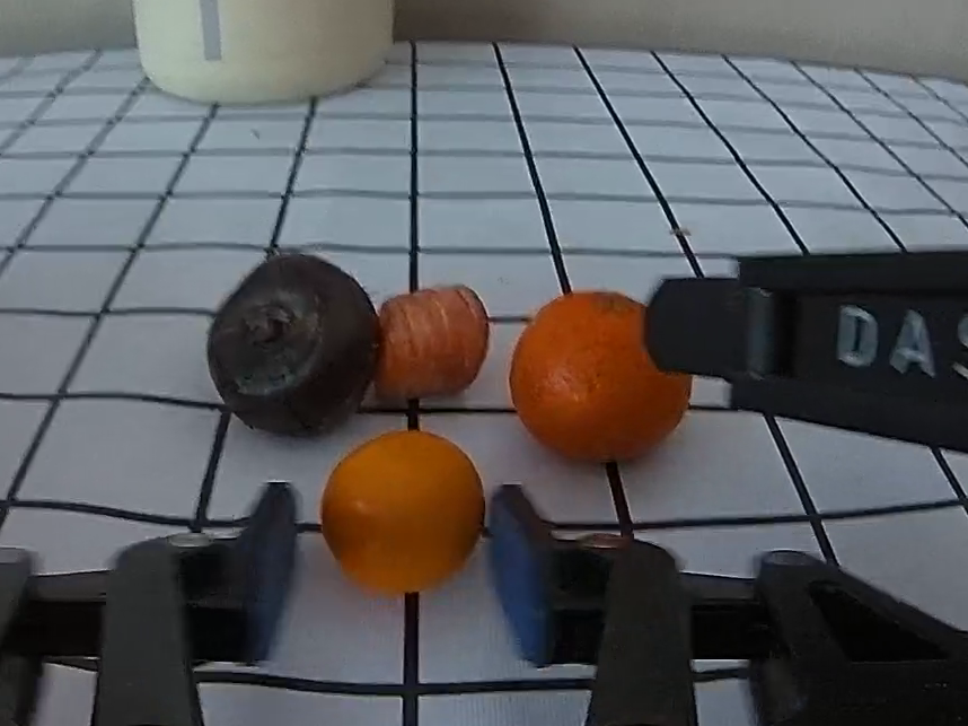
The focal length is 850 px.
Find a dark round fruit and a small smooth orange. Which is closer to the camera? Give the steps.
Dark round fruit: pixel (291, 343), depth ~ 19.2 cm
Small smooth orange: pixel (404, 501), depth ~ 13.9 cm
Depths: 13.9 < 19.2
Answer: small smooth orange
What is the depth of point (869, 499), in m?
0.181
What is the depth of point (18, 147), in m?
0.358
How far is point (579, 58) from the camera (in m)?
0.458
